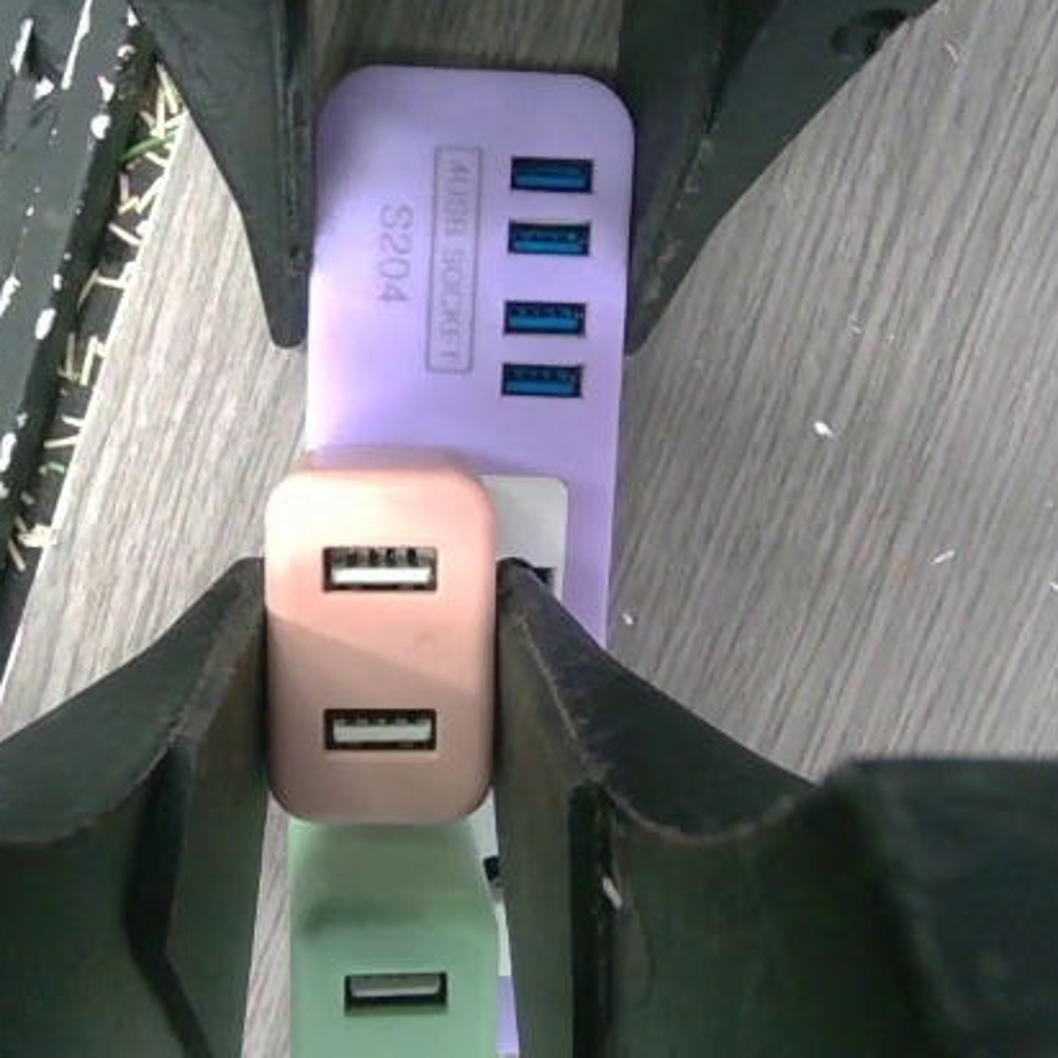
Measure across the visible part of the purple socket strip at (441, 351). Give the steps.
Physical size ≈ 4.8 cm
Edges: (308, 346), (623, 359)
Apparent size = √((623 - 308)² + (359 - 346)²) = 315 px
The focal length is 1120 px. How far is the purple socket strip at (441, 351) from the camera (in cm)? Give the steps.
Distance from the camera = focal length × physical size / apparent size = 1120 × 4.8 / 315 = 17.1 cm
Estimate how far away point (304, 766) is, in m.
0.124
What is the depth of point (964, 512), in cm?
20.2
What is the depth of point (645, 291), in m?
0.173
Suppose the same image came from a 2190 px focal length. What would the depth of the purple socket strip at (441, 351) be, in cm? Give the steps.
Distance from the camera = focal length × physical size / apparent size = 2190 × 4.8 / 315 = 33.4 cm
